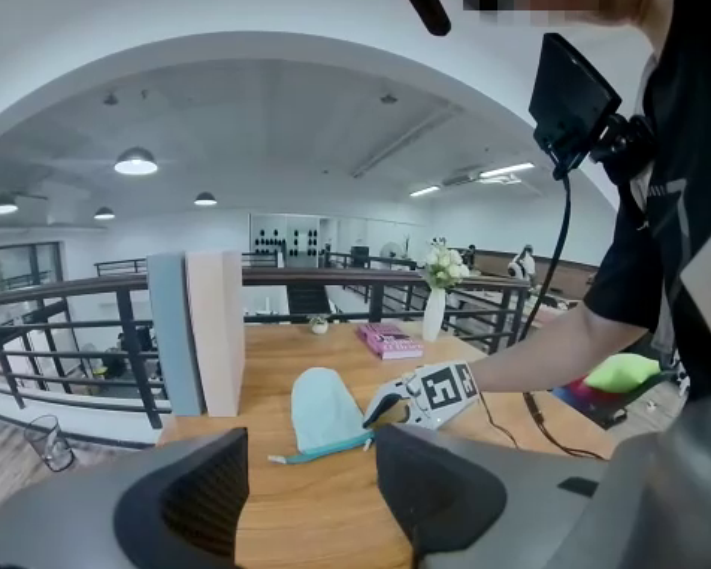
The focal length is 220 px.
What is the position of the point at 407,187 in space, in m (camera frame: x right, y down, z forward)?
(1.493, -2.738, 6.360)

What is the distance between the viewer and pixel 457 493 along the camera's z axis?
45mm

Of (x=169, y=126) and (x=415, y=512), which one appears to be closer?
(x=415, y=512)

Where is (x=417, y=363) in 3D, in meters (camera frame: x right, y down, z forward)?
(0.203, 0.246, 0.695)

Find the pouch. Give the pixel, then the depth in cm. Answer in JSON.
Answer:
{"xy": [321, 408], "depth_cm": 38.7}

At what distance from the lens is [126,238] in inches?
159.27

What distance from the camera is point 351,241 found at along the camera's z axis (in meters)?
6.311

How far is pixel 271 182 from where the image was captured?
5.130 metres

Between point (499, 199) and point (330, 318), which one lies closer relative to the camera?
point (330, 318)

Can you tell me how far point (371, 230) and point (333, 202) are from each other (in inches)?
50.94

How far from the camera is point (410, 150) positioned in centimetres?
443.0

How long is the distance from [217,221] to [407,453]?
20.712ft

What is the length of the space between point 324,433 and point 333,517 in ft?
0.473

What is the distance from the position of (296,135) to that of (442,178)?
3.586 meters

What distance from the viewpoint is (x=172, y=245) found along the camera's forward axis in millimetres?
4708

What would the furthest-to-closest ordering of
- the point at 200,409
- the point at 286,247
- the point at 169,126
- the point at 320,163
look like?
the point at 286,247 → the point at 320,163 → the point at 169,126 → the point at 200,409

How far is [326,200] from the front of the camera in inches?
229.05

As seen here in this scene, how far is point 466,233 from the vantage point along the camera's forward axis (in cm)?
552.8
